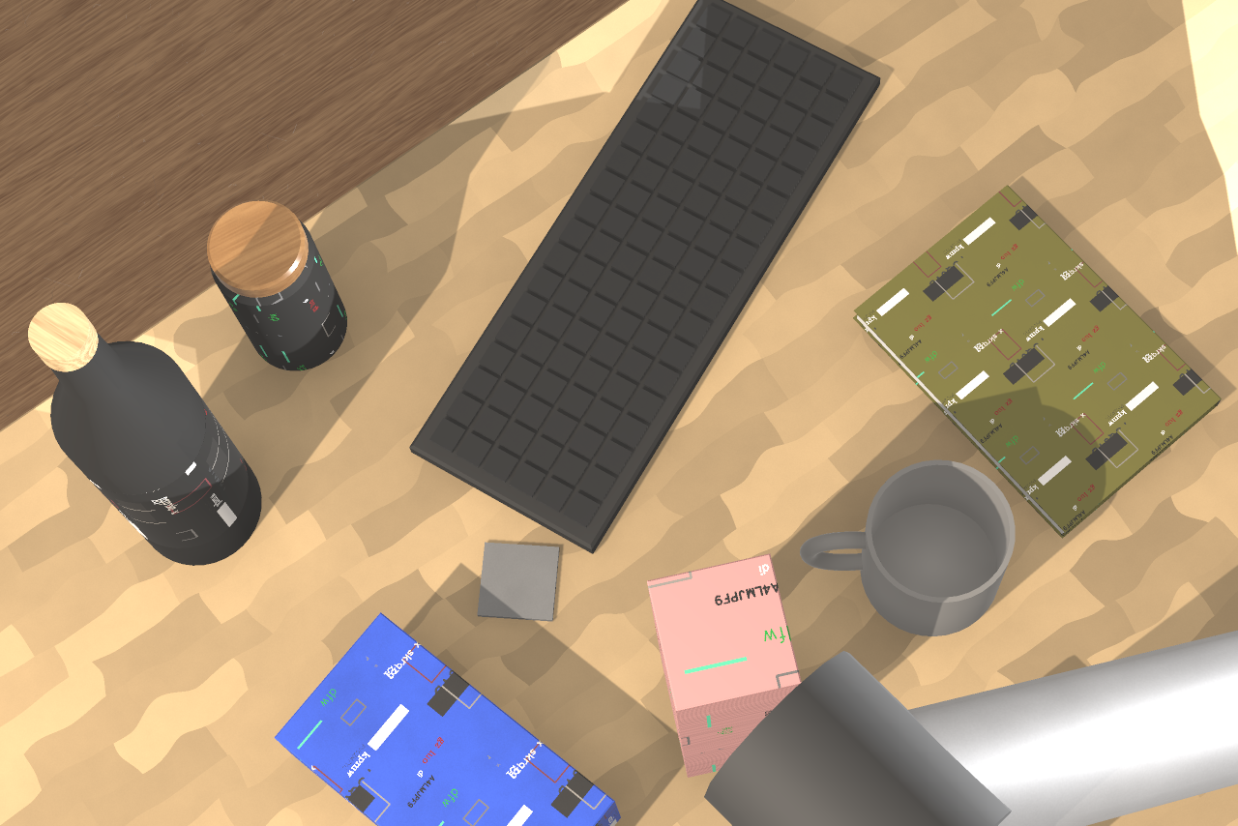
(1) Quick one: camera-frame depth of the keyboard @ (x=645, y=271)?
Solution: 4.6 feet
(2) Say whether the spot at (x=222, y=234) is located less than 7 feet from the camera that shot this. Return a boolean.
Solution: True
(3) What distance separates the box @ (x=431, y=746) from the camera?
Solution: 4.2 feet
